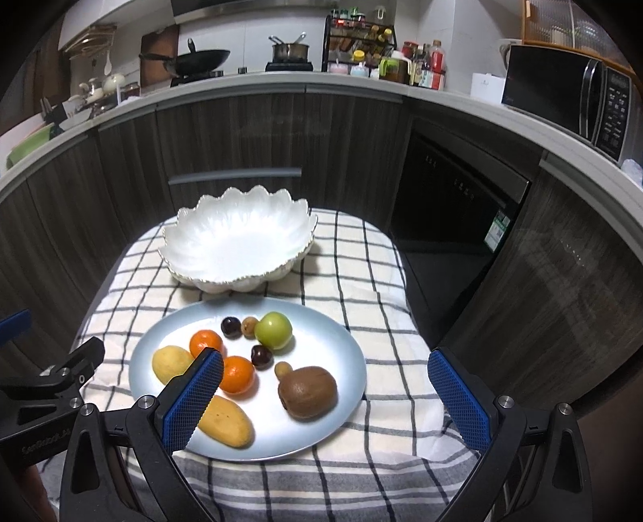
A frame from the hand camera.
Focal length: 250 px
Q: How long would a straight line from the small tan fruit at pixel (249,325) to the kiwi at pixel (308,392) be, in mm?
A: About 131 mm, straight-line.
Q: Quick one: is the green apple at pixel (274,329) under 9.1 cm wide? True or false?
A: true
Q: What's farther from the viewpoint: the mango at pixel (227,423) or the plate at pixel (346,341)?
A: Looks like the plate.
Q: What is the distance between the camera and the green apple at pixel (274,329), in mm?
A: Looks like 294 mm.
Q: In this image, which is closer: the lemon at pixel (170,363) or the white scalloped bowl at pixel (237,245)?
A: The lemon is closer.
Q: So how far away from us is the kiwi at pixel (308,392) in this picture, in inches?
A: 9.0 in from the camera.
